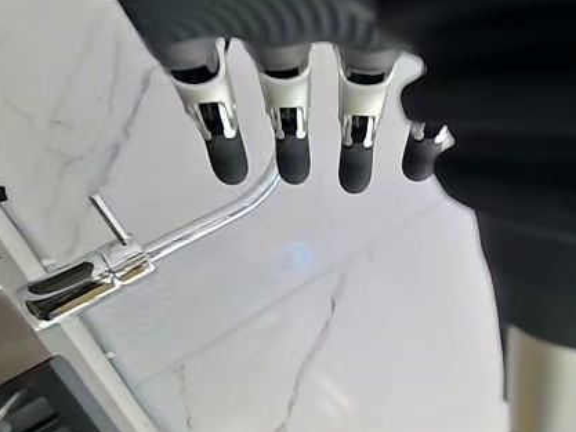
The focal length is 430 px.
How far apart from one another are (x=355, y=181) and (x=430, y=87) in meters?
0.131

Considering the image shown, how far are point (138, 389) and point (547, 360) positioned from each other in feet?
1.860

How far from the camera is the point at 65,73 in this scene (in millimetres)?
555

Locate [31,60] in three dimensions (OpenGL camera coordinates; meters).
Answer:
(-0.277, 0.167, -0.549)

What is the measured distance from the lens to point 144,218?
22.22 inches

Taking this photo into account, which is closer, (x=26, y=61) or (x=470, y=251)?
(x=26, y=61)

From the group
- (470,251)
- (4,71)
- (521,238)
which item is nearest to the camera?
(521,238)

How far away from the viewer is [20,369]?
369mm

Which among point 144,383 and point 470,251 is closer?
point 144,383

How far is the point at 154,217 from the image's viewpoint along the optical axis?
56.7cm

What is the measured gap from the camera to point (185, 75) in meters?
0.145

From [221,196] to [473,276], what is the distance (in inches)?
16.16

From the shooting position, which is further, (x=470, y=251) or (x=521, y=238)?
(x=470, y=251)

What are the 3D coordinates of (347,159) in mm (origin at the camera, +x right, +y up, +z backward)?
(25, 24, -185)

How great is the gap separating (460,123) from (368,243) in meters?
0.577

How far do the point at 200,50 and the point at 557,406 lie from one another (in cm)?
11.9

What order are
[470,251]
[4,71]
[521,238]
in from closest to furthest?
[521,238] → [4,71] → [470,251]

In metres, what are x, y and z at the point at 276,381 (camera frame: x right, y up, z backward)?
(-0.017, -0.230, -0.587)

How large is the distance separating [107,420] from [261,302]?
0.239 meters

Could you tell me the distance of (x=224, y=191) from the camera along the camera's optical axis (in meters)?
0.589

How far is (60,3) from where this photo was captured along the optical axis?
55.9cm

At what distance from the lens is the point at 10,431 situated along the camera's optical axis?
13.87 inches

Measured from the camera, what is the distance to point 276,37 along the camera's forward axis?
0.082 metres
